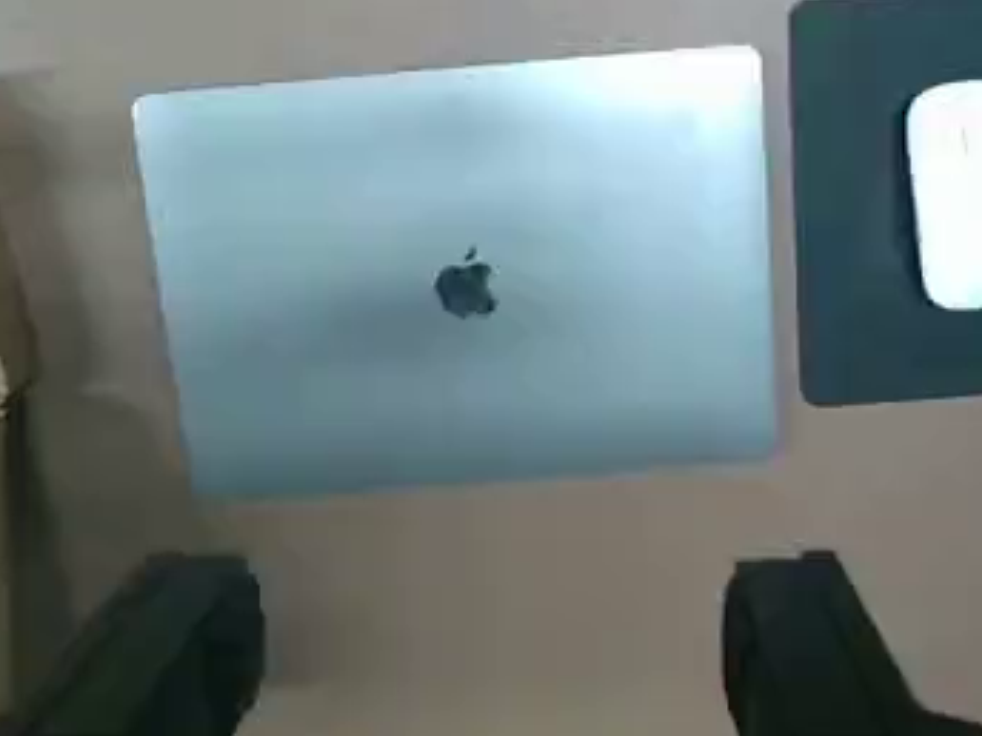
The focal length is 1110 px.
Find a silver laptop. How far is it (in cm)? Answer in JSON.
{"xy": [463, 275], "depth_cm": 55.6}
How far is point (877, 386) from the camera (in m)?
0.573
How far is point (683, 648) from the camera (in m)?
0.604
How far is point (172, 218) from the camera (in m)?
0.551
